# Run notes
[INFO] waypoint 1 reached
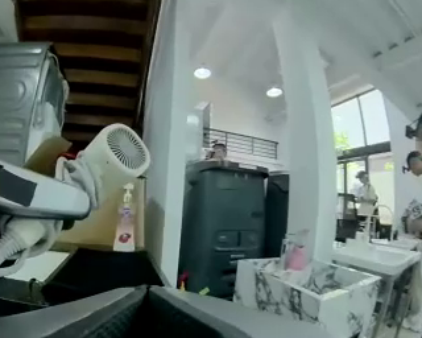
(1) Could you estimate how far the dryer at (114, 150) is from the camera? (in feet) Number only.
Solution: 0.6
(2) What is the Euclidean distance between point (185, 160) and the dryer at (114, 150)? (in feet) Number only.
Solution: 3.0
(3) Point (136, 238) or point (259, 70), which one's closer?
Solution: point (136, 238)
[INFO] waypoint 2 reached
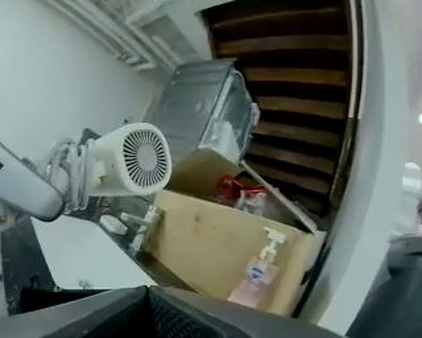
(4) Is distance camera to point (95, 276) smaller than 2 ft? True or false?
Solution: true
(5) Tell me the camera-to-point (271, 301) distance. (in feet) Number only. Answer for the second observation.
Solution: 1.4
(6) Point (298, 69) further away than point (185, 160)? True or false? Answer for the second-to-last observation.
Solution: true
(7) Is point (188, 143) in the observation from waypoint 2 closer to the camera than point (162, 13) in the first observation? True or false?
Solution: true
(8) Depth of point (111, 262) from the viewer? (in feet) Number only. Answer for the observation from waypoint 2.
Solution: 1.5
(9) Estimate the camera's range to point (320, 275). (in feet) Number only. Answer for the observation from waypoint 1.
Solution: 3.0
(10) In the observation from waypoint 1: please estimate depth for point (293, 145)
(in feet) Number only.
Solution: 4.6
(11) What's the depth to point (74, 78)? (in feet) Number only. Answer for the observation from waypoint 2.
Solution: 6.4
